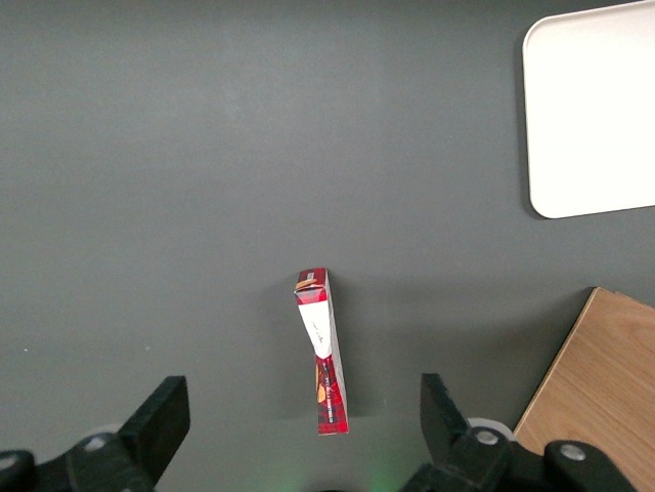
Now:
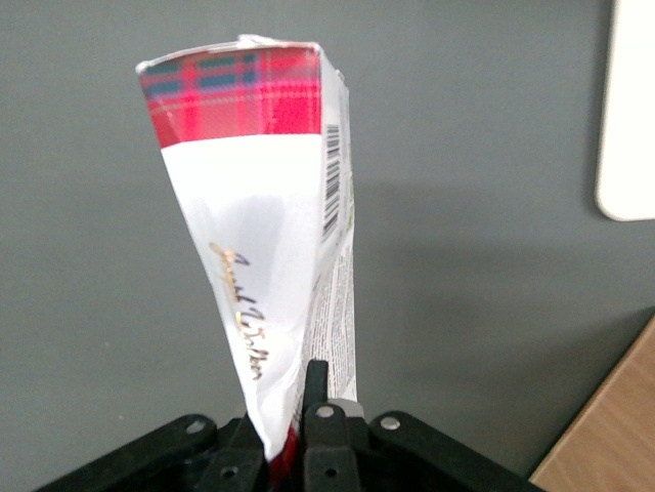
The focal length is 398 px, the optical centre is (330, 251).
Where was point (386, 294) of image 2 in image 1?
[374, 289]
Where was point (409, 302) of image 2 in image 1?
[393, 295]
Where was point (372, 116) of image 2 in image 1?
[352, 151]
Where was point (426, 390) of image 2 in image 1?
[413, 368]
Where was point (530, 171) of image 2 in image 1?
[478, 186]
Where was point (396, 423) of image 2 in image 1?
on the gripper
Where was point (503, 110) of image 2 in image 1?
[452, 141]
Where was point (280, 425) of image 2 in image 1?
moved
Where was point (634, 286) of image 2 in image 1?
[571, 271]
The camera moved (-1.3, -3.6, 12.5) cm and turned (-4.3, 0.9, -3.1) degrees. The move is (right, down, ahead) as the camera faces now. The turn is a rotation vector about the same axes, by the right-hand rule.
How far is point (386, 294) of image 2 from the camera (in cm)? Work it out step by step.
Match in image 1: (374, 289)
Lens distortion: small
Without the rotation = (374, 289) rotated by (4.3, -0.9, 3.1) degrees = (366, 261)
Disparity in y = 261 - 294 = -33 px
Pixels from centre = 261 - 251 = 10 px
Depth = (focal length · move down - pixels from centre · move ahead) / disparity = (398 · (-3.6) - 10 · 12.5) / (-33) = (-1432.8 - 125) / (-33) = -1557.8 / (-33) = 47.2 cm
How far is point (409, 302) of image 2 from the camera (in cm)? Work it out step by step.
Match in image 1: (393, 295)
Lens distortion: small
Without the rotation = (393, 295) rotated by (4.3, -0.9, 3.1) degrees = (385, 268)
Disparity in y = 268 - 302 = -34 px
Pixels from centre = 268 - 251 = 17 px
Depth = (focal length · move down - pixels from centre · move ahead) / disparity = (398 · (-3.6) - 17 · 12.5) / (-34) = (-1432.8 - 212.5) / (-34) = -1645.3 / (-34) = 48.4 cm
